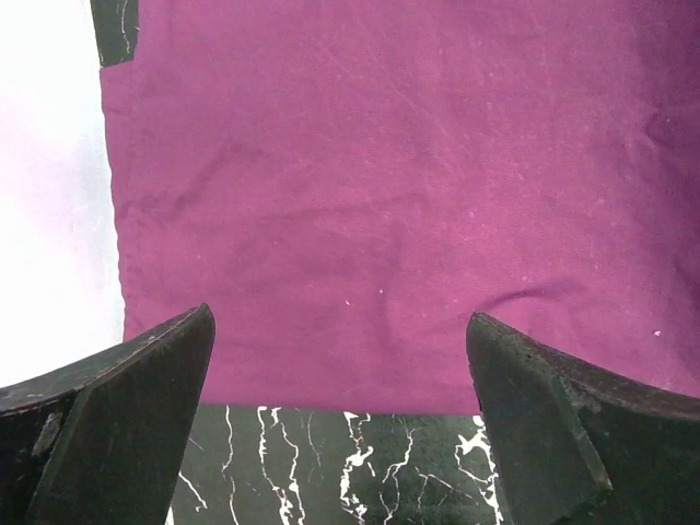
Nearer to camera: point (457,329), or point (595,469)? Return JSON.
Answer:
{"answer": "point (595,469)"}
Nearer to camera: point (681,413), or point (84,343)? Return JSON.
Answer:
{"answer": "point (681,413)"}
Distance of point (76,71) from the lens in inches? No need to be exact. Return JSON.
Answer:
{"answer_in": 13}
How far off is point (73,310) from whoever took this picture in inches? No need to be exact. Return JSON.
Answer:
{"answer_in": 12}
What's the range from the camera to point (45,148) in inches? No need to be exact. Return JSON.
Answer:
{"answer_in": 12}
